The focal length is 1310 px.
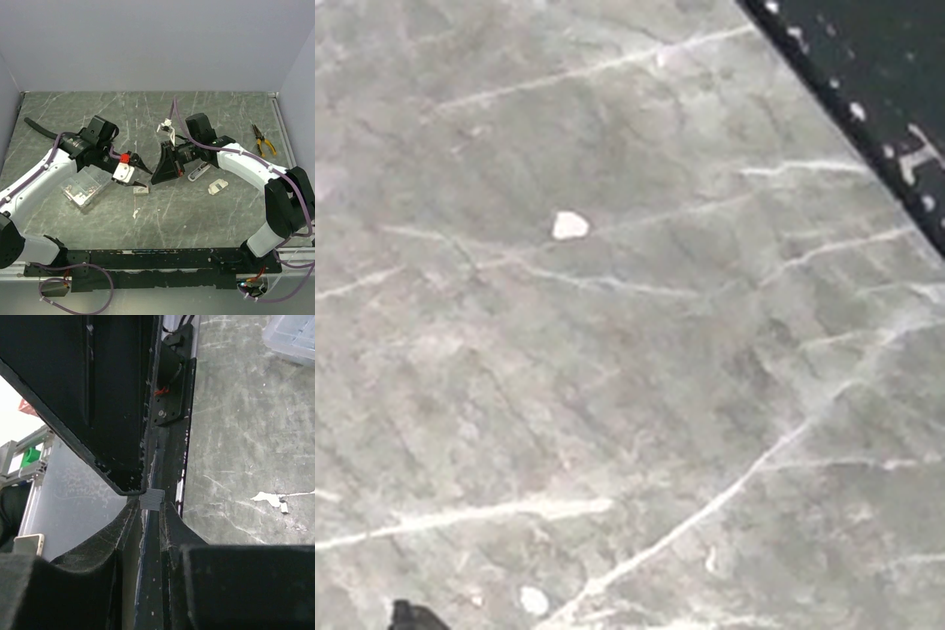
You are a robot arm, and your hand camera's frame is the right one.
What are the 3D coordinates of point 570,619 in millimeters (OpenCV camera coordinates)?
(-15, 80, 346)

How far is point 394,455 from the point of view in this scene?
0.368m

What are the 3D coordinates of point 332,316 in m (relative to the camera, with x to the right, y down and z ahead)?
(-0.088, 0.000, 0.385)

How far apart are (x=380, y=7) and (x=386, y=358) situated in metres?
0.117

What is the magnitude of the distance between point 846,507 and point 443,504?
0.340 feet

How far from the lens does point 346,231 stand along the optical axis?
39.3cm

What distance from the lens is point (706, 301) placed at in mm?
371

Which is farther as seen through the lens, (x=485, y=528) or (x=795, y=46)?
(x=795, y=46)

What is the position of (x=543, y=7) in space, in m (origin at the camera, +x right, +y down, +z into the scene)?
(-0.028, -0.092, 0.409)

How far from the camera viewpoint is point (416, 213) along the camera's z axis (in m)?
0.392

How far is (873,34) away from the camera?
38.9 cm

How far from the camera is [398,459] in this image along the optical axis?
36.7 centimetres

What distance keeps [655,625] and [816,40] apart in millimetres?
166

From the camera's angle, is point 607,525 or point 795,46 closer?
point 607,525

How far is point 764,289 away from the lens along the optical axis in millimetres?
370

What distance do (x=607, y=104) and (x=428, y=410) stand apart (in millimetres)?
102

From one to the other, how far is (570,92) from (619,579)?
144 millimetres

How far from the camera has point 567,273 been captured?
1.245 feet

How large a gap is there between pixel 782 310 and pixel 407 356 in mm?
103

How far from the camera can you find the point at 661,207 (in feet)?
1.253
